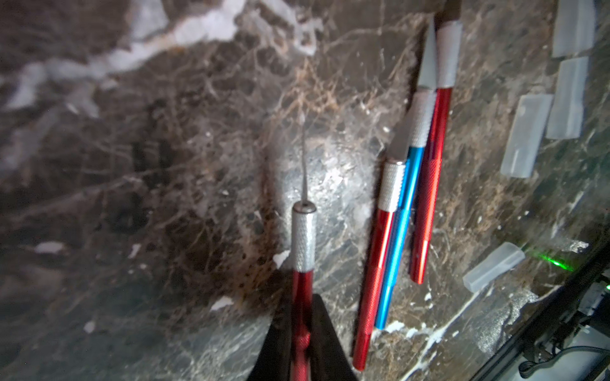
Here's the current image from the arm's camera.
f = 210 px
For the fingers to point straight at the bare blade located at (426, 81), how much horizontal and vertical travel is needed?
right: 51 mm / up: 84 mm
